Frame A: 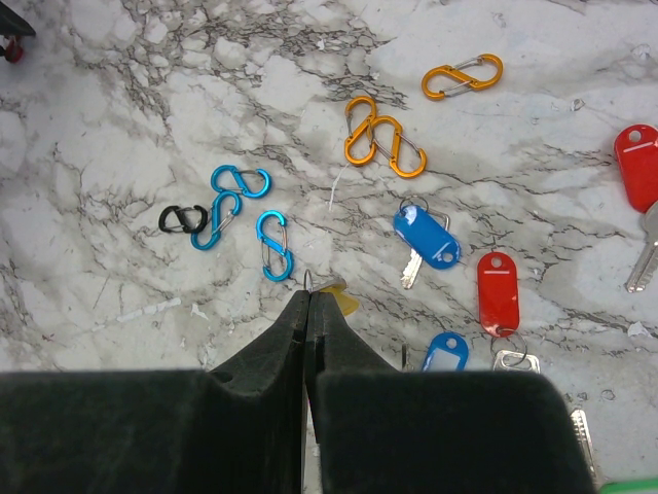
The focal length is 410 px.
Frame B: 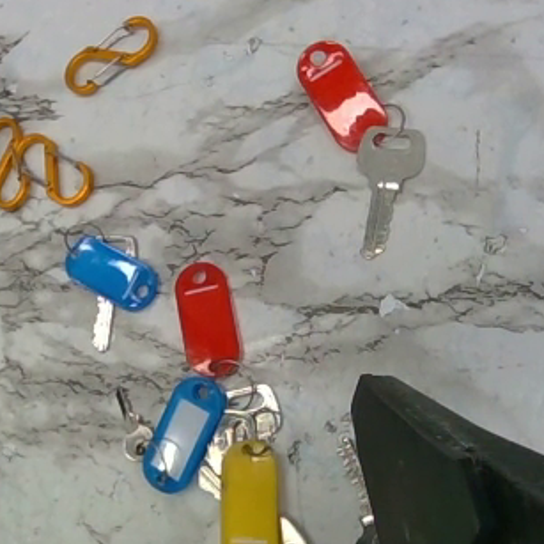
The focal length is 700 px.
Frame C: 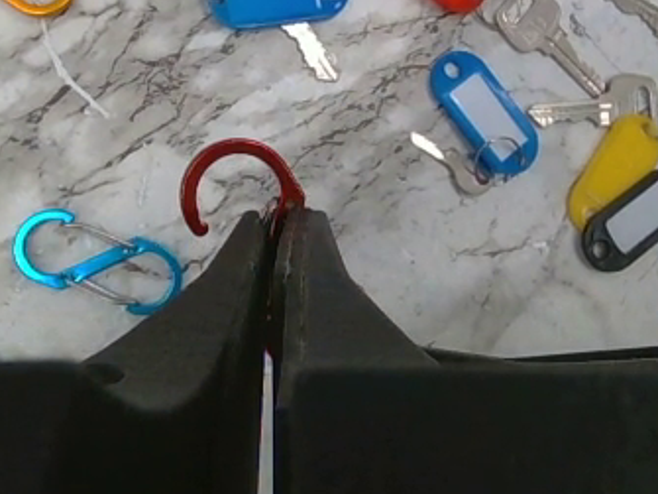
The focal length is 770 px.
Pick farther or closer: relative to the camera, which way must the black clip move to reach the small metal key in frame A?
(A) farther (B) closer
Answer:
(B)
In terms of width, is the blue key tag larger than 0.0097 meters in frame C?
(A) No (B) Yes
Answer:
(B)
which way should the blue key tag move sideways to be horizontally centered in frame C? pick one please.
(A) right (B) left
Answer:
(B)
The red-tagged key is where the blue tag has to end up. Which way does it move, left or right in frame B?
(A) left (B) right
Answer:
(B)
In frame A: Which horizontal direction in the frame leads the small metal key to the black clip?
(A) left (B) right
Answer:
(A)
